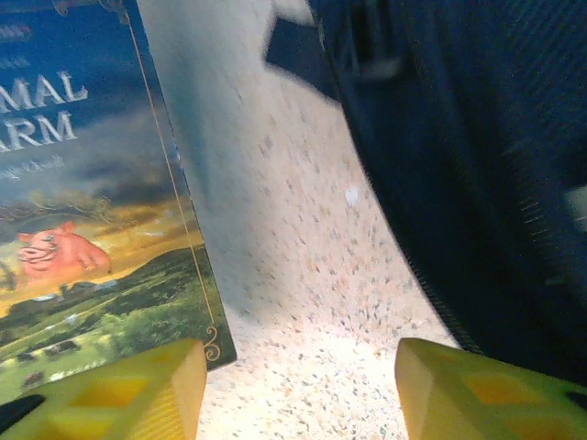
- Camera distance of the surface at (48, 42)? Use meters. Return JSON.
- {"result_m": 0.171}
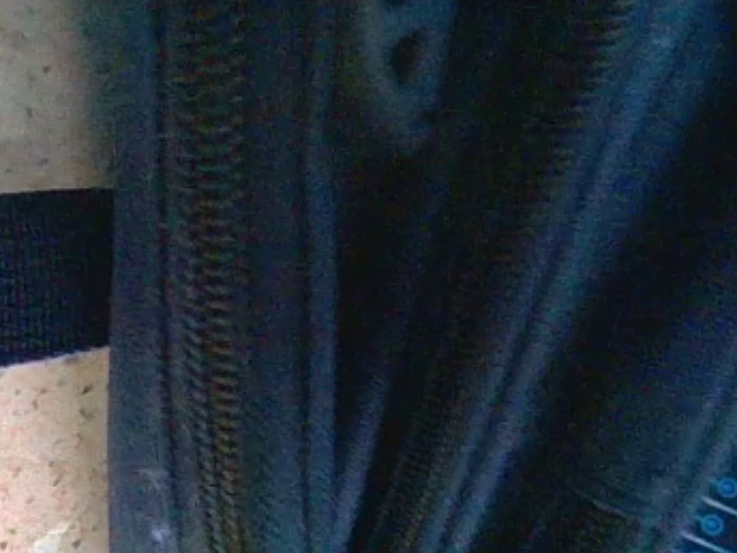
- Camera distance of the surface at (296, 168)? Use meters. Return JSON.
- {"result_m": 0.071}
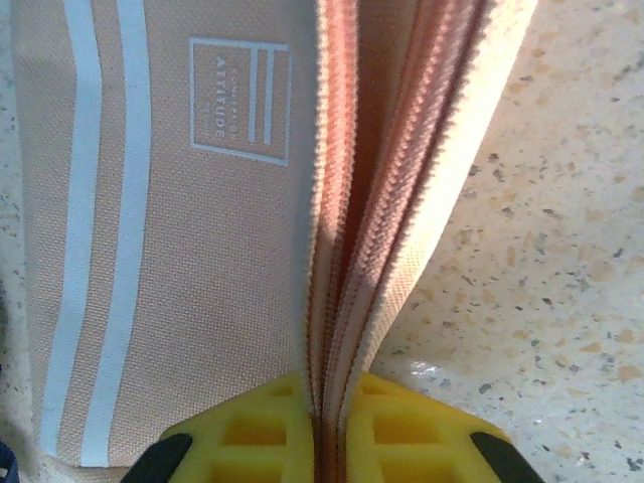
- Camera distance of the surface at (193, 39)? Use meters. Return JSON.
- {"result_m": 0.097}
